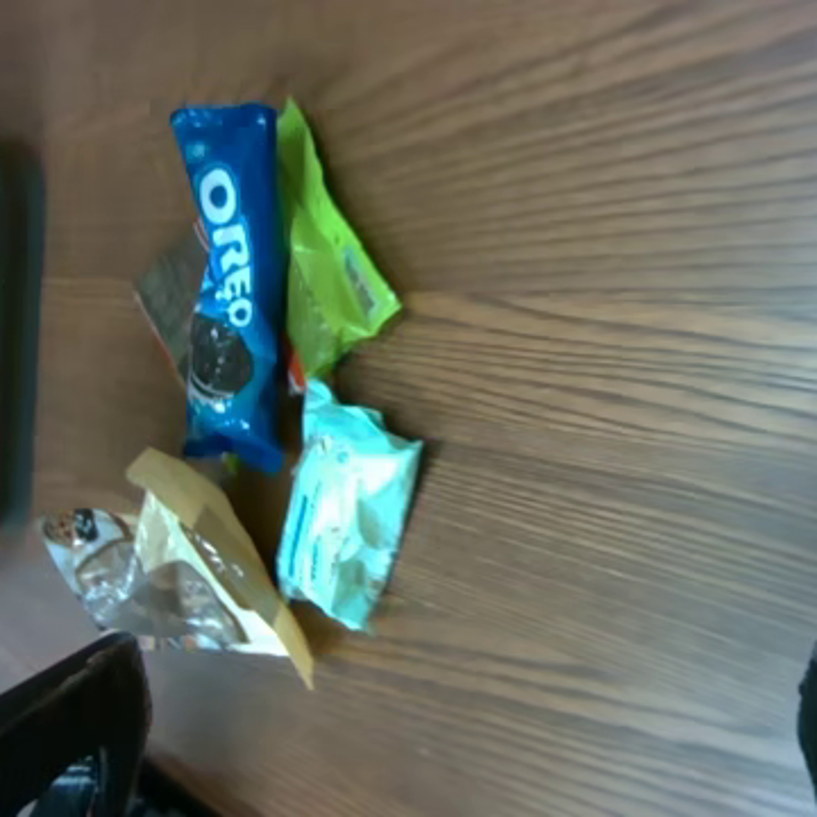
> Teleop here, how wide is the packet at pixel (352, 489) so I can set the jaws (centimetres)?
Around 6.3cm, I'd say.
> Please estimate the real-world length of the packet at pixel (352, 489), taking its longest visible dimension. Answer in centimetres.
It comes to about 10.9cm.
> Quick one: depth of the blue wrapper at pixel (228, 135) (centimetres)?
I'd estimate 37.3cm.
